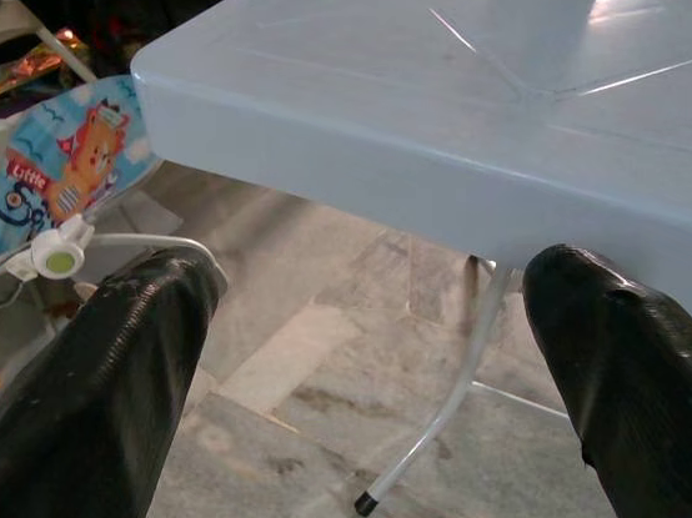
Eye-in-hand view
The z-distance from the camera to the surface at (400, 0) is twenty-six centimetres.
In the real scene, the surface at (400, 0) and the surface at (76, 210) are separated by seventy-nine centimetres, point to point.
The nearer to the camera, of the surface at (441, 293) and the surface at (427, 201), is the surface at (427, 201).
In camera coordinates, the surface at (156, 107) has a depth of twenty-one centimetres.
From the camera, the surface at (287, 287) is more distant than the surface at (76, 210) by seventeen centimetres.
